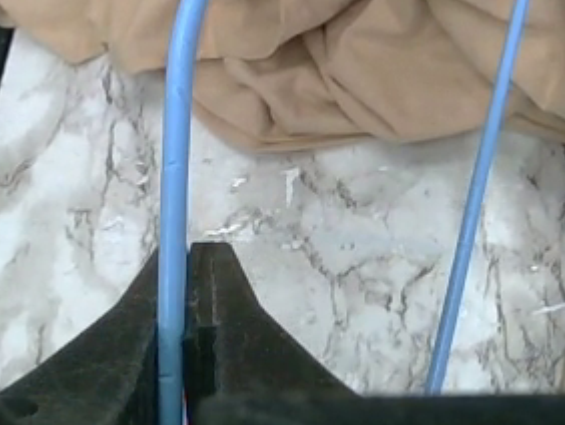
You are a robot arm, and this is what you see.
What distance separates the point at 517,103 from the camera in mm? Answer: approximately 339 millimetres
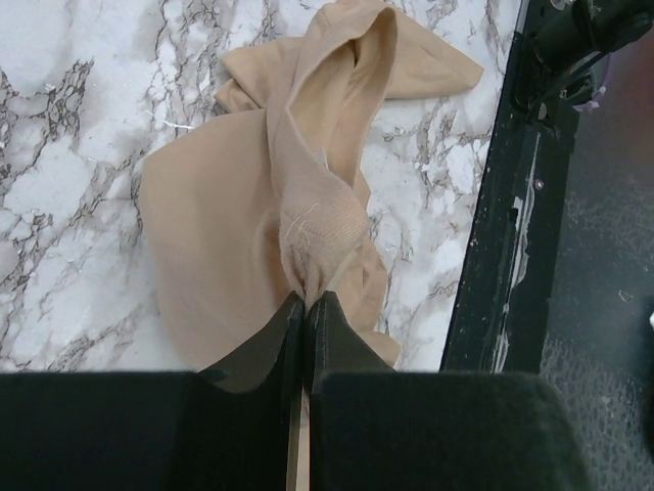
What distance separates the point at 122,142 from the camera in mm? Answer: approximately 303 millimetres
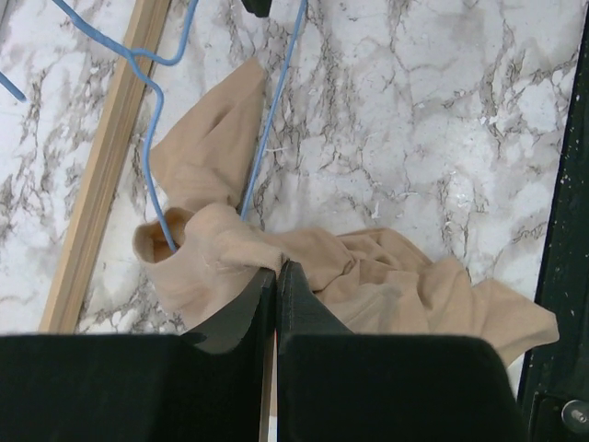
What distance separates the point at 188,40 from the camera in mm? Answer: approximately 445 millimetres
